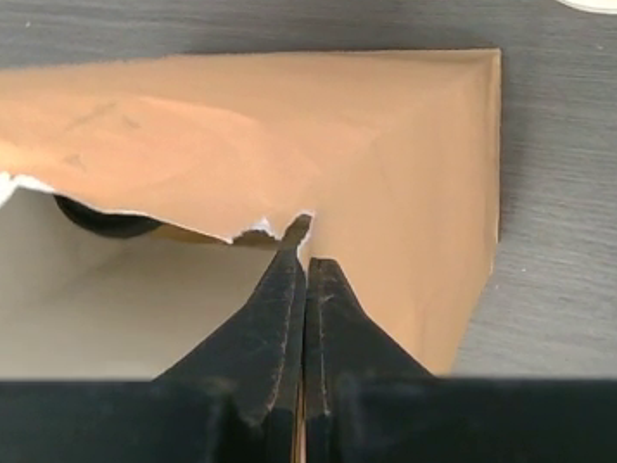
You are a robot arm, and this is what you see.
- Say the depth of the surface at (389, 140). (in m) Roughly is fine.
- Roughly 0.19 m from the viewpoint.
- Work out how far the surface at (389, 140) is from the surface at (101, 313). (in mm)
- Looks like 196 mm.
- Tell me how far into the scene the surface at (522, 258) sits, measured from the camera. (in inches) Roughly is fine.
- Close to 15 in.
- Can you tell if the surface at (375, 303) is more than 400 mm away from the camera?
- No
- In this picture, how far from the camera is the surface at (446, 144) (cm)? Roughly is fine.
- 25 cm from the camera.
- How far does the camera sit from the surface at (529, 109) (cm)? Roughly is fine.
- 36 cm from the camera.
